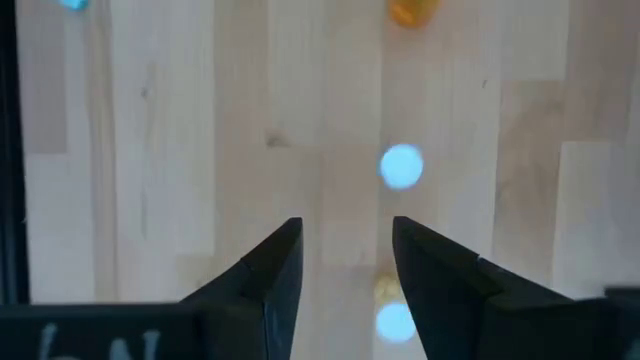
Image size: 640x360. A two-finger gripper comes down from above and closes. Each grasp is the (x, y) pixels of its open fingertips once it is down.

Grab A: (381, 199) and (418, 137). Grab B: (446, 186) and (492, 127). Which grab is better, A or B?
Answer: A

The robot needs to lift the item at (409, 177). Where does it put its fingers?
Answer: [[386, 197], [403, 133]]

